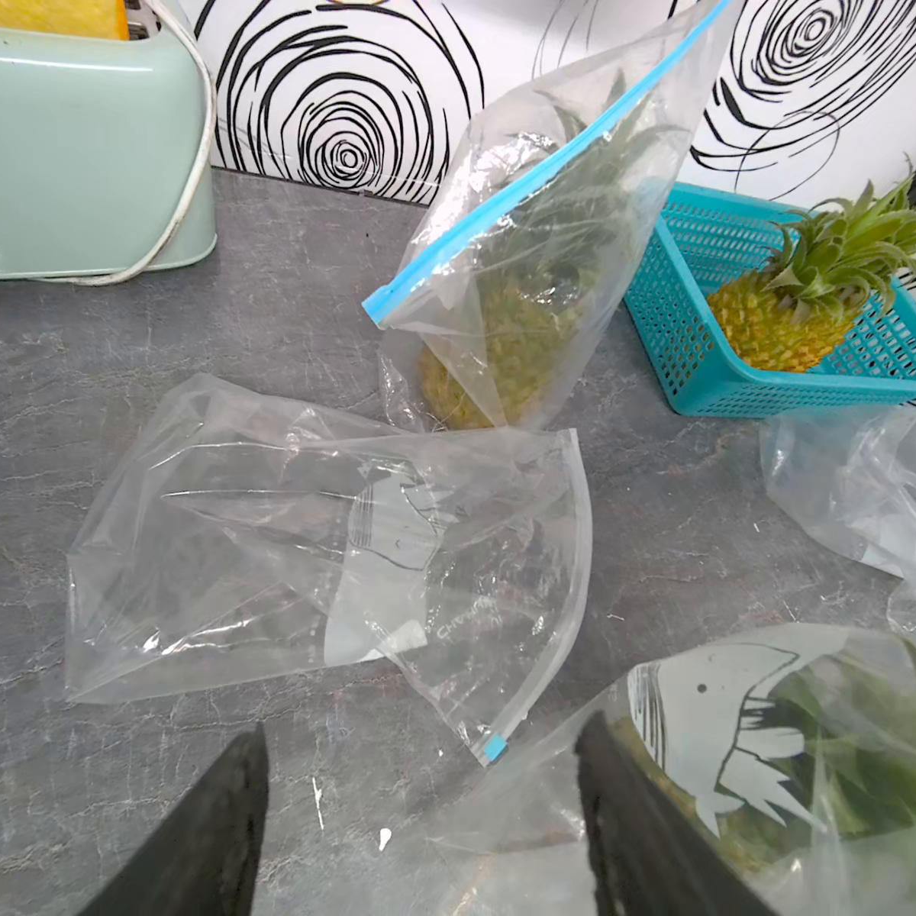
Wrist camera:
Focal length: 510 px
In this photo, with respect to the mint toaster at (x=6, y=141), does the empty bag at (x=324, y=556) appear left or right? Answer: right
Does a 100 mm forward stroke of the gripper carry the fingertips past the empty bag at (x=324, y=556)? Answer: No
Does moving the gripper forward 700 mm result in the fingertips passing the mint toaster at (x=6, y=141)? Answer: Yes
